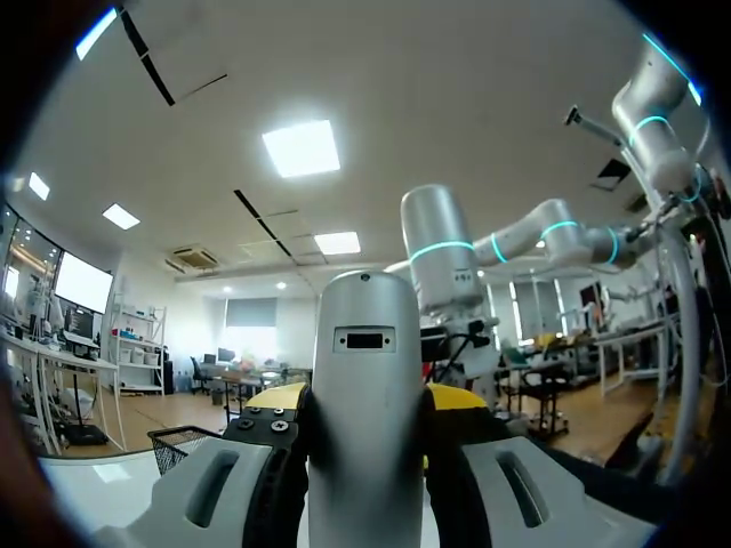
In this image, which is closer: the surface at (230, 336) or the surface at (457, 211)? -> the surface at (457, 211)
In this image, which is closer: the surface at (238, 203) or the surface at (529, 291)? -> the surface at (238, 203)
In this image, which is closer: the surface at (506, 331) or the surface at (283, 161)? -> the surface at (283, 161)
